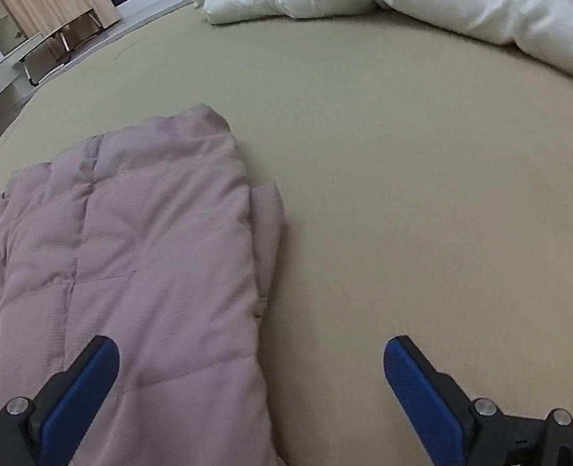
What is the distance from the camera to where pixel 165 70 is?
0.518 m

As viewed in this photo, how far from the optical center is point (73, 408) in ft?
0.212

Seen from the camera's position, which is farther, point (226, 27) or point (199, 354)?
point (226, 27)

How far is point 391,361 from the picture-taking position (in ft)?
0.341

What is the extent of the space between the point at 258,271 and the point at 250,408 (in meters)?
0.075

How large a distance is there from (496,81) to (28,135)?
0.951 m

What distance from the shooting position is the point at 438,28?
1.237 ft

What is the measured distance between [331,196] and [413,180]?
0.061m

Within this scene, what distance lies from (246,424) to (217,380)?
2.1 cm

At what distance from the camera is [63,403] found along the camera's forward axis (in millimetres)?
61

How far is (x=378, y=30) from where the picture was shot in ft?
1.328

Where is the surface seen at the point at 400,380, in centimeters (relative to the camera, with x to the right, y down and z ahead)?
(3.9, 4.8, 9.6)

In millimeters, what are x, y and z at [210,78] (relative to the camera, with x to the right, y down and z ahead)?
(-107, -228, 428)

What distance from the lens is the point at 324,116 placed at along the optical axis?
0.291 metres

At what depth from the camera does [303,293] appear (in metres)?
0.182

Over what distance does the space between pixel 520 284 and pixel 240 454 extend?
0.167m

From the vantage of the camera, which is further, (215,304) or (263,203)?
(263,203)

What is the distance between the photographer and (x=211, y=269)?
14.8cm

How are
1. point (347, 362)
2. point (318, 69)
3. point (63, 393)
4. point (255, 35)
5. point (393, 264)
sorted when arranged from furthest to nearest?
point (255, 35) → point (318, 69) → point (393, 264) → point (347, 362) → point (63, 393)

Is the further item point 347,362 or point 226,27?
point 226,27

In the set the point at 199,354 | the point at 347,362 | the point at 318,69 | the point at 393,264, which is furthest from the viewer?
the point at 318,69

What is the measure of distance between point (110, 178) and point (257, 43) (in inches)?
16.09

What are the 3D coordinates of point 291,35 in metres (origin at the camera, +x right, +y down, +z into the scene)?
(0.017, -0.327, 0.465)
